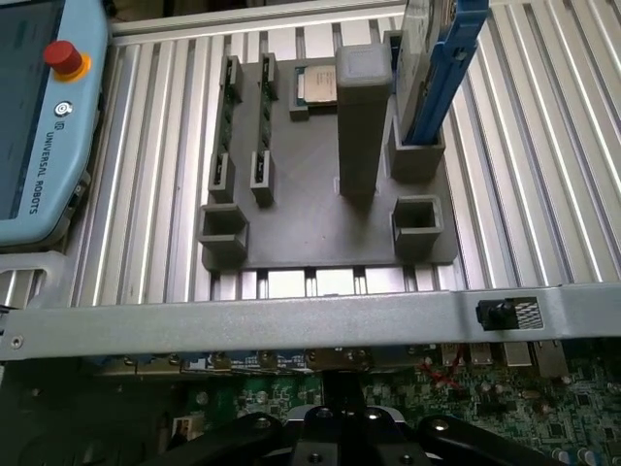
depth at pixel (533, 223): 312 millimetres.
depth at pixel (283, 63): 388 millimetres.
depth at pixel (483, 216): 318 millimetres.
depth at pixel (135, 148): 375 millimetres.
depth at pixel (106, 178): 365 millimetres.
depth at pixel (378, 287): 301 millimetres.
